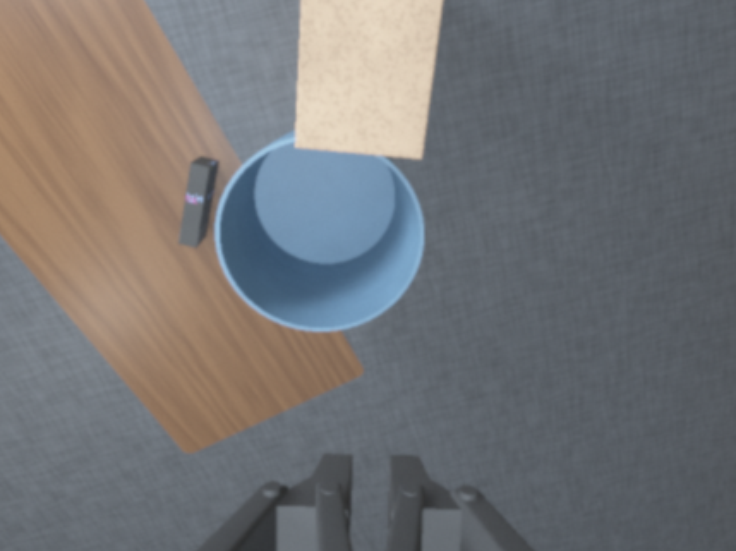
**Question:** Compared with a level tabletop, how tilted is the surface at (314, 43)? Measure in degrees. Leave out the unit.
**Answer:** 0

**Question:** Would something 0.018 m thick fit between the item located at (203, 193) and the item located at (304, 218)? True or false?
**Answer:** true

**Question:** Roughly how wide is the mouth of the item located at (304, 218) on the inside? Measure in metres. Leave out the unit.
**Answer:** 0.162

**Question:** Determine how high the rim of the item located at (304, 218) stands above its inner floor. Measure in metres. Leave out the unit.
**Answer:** 0.137

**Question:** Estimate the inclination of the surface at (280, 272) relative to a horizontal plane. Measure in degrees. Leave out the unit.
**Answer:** 88

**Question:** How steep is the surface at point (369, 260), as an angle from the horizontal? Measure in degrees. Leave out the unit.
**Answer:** 86

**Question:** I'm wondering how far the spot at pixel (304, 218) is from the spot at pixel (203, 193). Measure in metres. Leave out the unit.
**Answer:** 0.108

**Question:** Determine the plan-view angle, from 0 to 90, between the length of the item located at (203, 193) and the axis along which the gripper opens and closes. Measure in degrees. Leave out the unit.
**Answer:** 76

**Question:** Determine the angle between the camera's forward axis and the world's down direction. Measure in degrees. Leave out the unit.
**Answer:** 24

